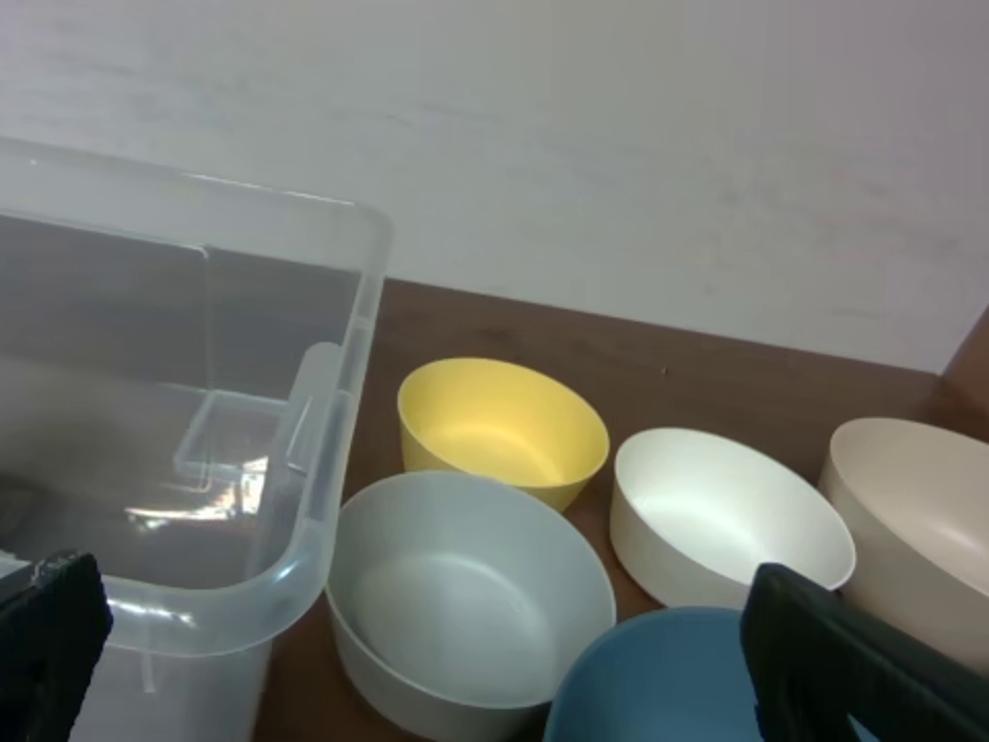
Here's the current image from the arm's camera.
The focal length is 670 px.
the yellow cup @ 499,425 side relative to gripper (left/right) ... right
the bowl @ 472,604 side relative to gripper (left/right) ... right
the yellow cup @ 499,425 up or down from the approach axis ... down
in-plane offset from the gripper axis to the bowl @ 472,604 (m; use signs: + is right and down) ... 0.03, 0.15
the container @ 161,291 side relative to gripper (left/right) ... left
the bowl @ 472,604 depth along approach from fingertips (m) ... 0.16
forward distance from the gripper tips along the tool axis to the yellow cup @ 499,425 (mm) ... 297
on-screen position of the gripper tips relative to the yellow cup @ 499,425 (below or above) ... below
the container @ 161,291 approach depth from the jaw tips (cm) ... 27
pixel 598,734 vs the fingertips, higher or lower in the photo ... lower
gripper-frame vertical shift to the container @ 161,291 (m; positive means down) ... 0.04
